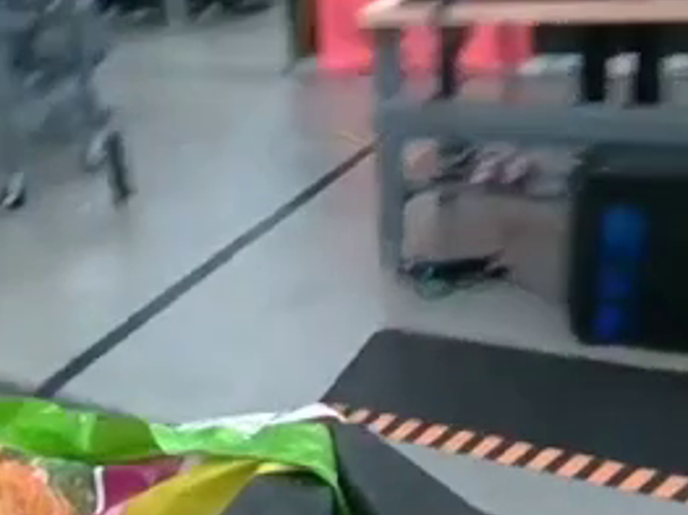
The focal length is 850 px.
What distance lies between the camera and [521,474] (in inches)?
73.05

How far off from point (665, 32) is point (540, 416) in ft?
3.665

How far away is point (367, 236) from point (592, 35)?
0.946 meters

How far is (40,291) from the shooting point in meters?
2.720

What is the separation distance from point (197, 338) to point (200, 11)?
4.178 m

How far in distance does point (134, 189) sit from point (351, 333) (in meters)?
1.518

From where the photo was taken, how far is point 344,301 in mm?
2583

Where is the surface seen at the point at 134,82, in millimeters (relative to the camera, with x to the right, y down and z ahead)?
(-1310, -1082, 5199)

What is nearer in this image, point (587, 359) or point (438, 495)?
point (438, 495)

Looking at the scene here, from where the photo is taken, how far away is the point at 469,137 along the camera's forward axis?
2.459 meters

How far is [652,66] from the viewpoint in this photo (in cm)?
247.4

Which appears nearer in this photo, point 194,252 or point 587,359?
point 587,359

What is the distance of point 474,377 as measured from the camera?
7.220ft

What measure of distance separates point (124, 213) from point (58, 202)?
0.363 meters

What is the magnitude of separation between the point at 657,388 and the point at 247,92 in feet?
10.596

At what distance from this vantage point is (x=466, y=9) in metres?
2.294

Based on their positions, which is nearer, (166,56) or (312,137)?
(312,137)

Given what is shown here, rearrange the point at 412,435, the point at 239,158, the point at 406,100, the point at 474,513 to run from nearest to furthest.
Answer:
the point at 474,513, the point at 412,435, the point at 406,100, the point at 239,158

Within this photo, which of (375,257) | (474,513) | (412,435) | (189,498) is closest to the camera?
(474,513)

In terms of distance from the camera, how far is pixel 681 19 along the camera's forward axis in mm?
2130

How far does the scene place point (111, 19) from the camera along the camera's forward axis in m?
6.412

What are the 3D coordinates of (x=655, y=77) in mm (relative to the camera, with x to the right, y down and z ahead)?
(840, -491, 2485)

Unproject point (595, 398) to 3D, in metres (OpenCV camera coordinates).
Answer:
(0.589, 0.341, 2.093)
